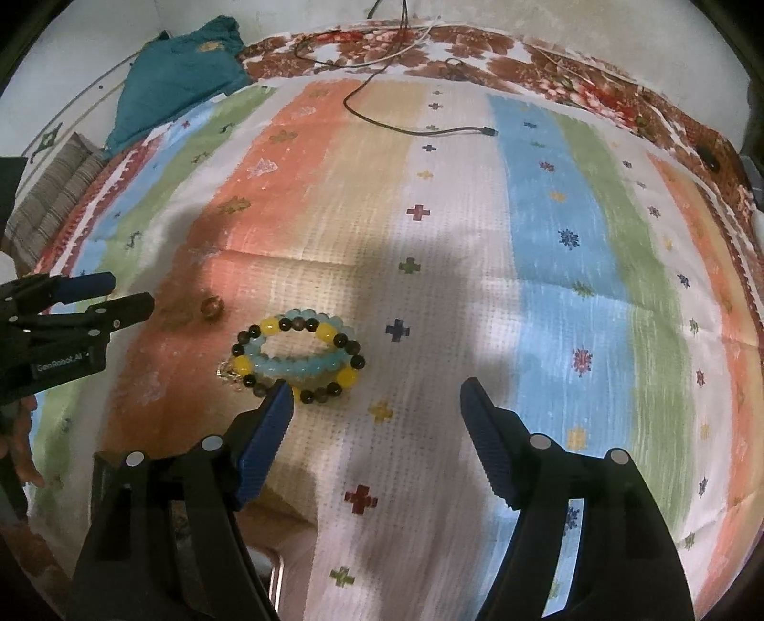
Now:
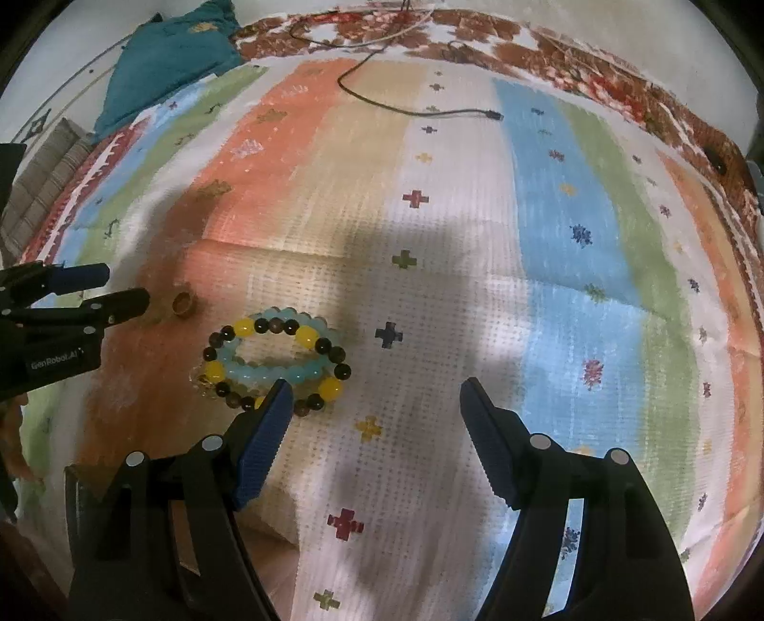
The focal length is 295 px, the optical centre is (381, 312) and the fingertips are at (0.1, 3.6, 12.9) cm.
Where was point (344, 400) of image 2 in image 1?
[359, 387]
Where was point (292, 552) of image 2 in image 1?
[310, 530]
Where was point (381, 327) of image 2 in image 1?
[391, 324]
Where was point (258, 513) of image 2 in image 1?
[279, 493]
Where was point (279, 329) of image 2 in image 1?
[301, 327]
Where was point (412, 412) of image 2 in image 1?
[419, 396]
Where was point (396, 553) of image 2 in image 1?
[407, 527]
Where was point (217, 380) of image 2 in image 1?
[245, 372]
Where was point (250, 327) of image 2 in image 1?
[275, 325]
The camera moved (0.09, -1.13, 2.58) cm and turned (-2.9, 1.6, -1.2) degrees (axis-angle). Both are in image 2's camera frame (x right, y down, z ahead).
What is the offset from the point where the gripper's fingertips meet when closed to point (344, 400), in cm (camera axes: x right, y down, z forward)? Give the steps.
In image 1: (359, 387)
Lens distortion: small
Without the rotation = (359, 387) rotated by (2.9, -1.6, 1.2) degrees = (350, 371)
Disparity in y = 371 - 400 = -29 px
Pixels from centre = 371 - 312 = 59 px
Depth = (focal length × move down - pixels from centre × move ahead) / disparity = (295 × (-1.13) - 59 × 2.58) / (-29) = (-333.35 - 152.22) / (-29) = -485.57 / (-29) = 16.7 cm
Right of the camera ≈ -2.2 cm
Down from the camera ≈ 5.1 cm
From the fingertips = (right, down, depth) - fingertips = (-2.2, 5.1, 16.7) - (0.1, 3.6, 12.9) = (-2.3, 1.5, 3.8) cm
Would closing now pinch that exact spot? no
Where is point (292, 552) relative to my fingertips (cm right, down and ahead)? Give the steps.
In image 1: (310, 530)
Lens distortion: too large to triangulate
Estimated depth ≈ 12.1 cm
Right of the camera ≈ -5.1 cm
Down from the camera ≈ 13.7 cm
From the fingertips = (right, down, depth) - fingertips = (-5.1, 13.7, 12.1) - (0.1, 3.6, 12.9) = (-5.2, 10.1, -0.8) cm
Would closing now pinch that exact spot? no
